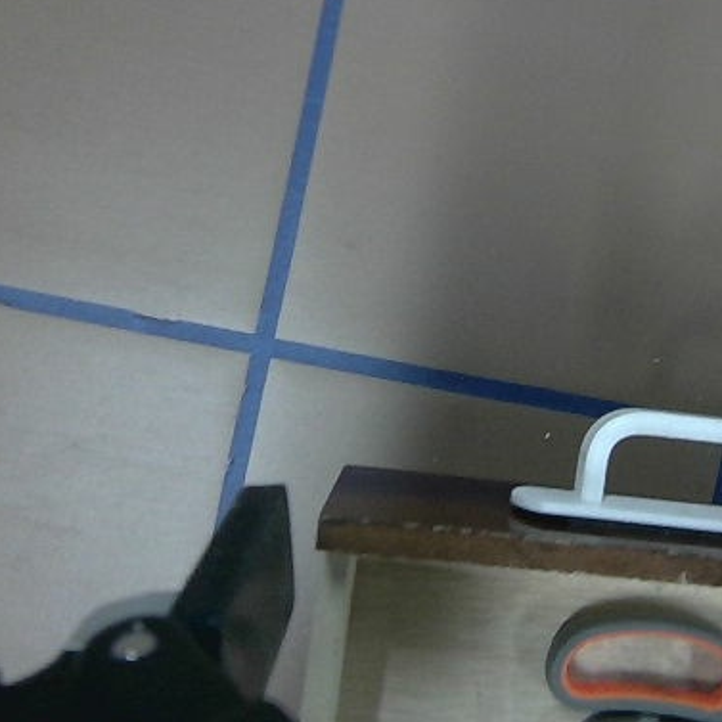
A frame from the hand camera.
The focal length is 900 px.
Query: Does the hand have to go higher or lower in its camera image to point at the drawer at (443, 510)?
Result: down
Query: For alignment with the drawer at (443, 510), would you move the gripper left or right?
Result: left
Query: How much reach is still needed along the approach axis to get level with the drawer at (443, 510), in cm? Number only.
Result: 9.8
